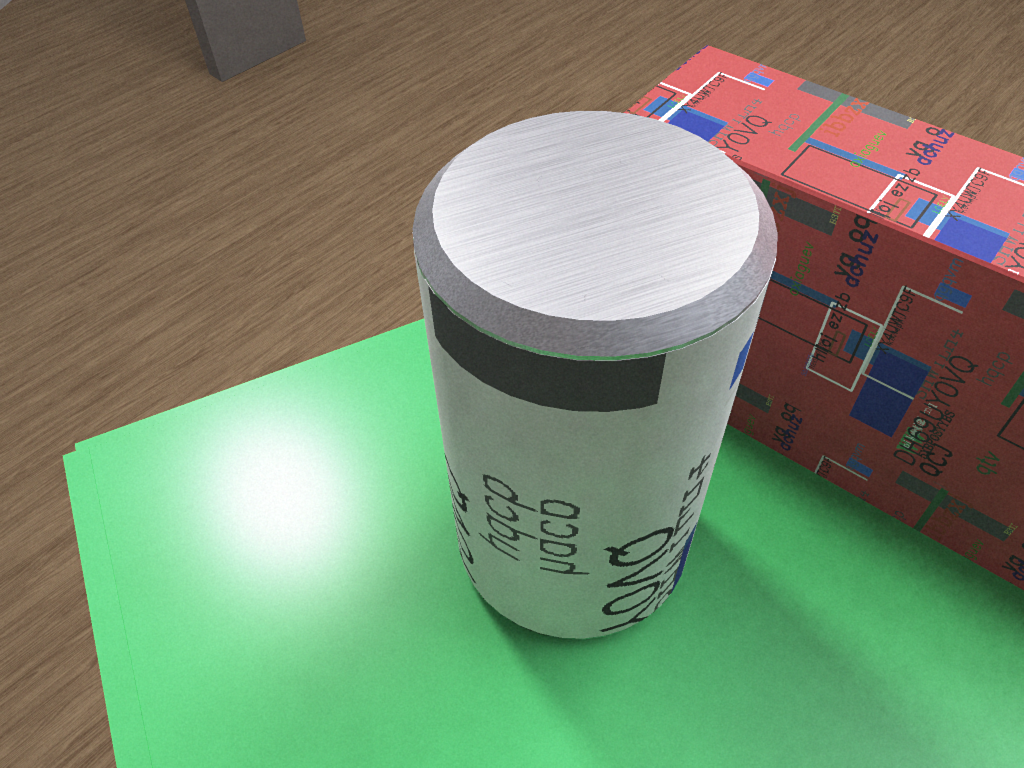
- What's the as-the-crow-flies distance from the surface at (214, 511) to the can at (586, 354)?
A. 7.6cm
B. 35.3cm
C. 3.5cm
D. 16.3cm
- D.
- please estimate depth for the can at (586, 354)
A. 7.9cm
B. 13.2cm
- B.
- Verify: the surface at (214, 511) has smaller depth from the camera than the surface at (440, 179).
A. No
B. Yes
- A.
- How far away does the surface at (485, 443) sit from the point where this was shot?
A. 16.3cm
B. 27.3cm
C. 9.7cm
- A.
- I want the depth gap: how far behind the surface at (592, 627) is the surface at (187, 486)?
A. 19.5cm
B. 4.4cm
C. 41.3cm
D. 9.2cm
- B.
